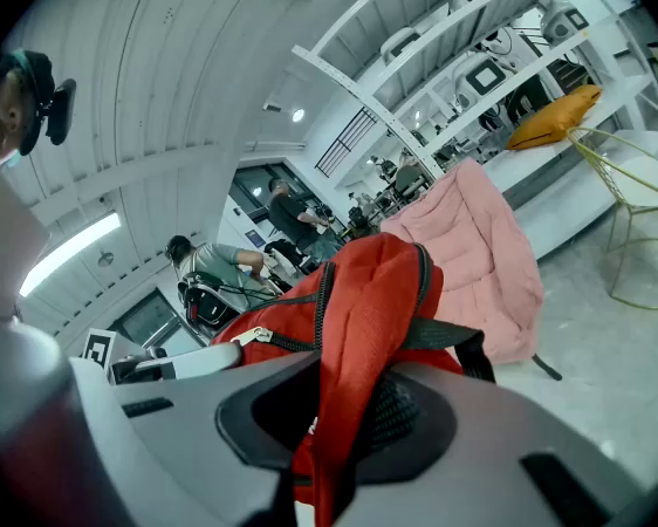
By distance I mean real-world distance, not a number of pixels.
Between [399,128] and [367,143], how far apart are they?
604.1 cm

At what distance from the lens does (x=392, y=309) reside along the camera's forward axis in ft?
0.294

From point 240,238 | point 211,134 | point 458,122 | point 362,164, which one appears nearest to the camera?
point 458,122

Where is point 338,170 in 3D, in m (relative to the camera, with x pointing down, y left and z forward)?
(-3.619, -0.362, 6.401)

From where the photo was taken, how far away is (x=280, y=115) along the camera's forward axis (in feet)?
14.563

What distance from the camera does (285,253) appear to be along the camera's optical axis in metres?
3.679

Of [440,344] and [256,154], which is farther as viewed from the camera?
[256,154]

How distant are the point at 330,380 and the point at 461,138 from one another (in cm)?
345.6

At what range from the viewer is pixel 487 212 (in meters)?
0.531

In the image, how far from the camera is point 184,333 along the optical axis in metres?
2.456

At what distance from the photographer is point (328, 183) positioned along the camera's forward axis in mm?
6550

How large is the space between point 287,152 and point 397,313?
24.988 feet

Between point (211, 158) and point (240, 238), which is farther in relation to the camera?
point (240, 238)

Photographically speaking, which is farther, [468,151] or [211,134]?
[468,151]

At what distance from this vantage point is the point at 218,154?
1824 millimetres

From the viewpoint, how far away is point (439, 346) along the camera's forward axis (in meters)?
0.089

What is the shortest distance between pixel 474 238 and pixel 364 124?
6.549 m

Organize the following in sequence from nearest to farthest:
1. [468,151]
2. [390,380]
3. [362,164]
[390,380]
[468,151]
[362,164]

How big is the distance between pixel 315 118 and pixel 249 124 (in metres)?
5.306

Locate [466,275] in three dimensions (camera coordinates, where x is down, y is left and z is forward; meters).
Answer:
(0.055, -0.643, 0.693)

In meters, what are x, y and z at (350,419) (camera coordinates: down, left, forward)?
(0.085, -0.011, 0.076)

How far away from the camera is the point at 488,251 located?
593mm
